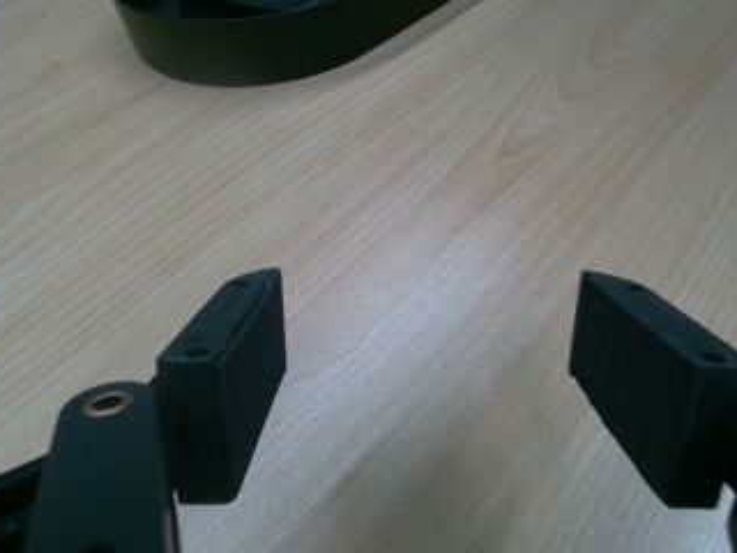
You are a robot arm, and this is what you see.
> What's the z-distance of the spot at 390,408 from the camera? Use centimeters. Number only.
13.4
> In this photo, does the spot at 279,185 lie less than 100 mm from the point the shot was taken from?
No.
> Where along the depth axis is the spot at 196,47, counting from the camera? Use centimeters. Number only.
22.2
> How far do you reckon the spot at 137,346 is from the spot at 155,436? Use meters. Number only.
0.102
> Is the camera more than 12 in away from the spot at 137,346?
No.
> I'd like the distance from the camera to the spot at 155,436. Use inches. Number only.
2.4
